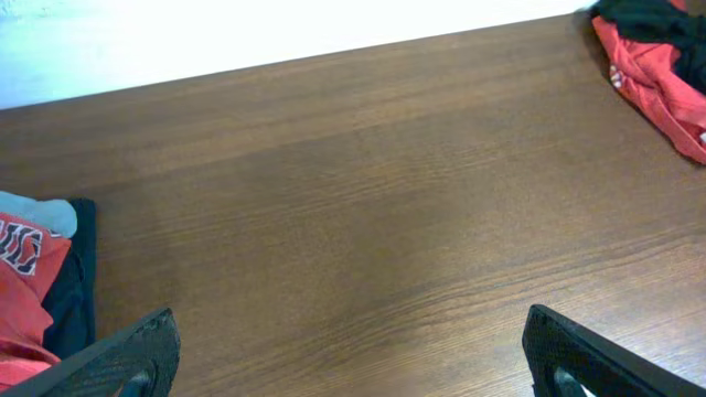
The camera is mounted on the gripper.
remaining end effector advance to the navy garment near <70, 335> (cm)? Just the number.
17.2
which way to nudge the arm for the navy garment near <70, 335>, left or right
left
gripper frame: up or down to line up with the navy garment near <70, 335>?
down
